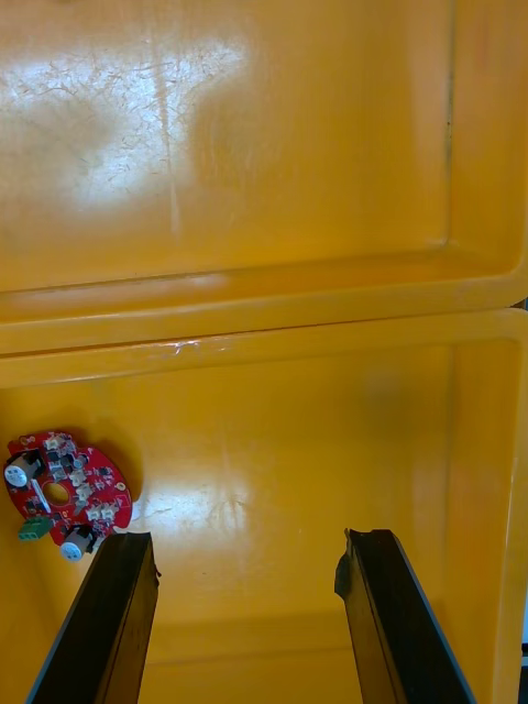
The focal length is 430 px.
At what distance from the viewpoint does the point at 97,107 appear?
22.6cm

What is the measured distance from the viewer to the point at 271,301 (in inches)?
7.53

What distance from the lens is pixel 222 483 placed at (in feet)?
0.961

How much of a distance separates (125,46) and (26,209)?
0.332 feet

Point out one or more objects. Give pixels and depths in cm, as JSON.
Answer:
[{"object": "circuit board", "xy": [64, 501], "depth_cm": 29.1}]

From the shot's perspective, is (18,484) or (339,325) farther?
(18,484)

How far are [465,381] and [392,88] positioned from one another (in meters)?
0.167

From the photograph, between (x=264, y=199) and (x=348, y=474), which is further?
(x=348, y=474)

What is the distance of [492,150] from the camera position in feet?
0.646

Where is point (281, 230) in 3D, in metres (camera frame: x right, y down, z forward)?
(0.016, -0.063, 0.245)

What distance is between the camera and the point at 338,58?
219 mm

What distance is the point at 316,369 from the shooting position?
269 mm

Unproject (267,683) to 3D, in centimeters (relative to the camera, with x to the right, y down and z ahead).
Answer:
(1.1, 26.3, 32.8)

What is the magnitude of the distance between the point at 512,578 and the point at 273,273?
0.696 ft

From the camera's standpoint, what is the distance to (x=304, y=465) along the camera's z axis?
289 millimetres

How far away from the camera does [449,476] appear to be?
0.291 m

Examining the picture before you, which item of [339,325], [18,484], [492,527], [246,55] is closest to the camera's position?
[339,325]
